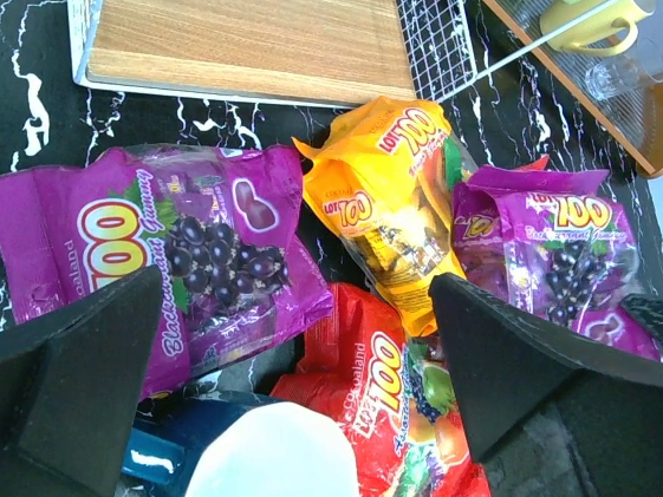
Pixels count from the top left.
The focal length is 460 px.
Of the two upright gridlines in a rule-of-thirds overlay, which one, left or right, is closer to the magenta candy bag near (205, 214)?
left

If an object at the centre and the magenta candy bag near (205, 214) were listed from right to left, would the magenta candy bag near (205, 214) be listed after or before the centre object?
after

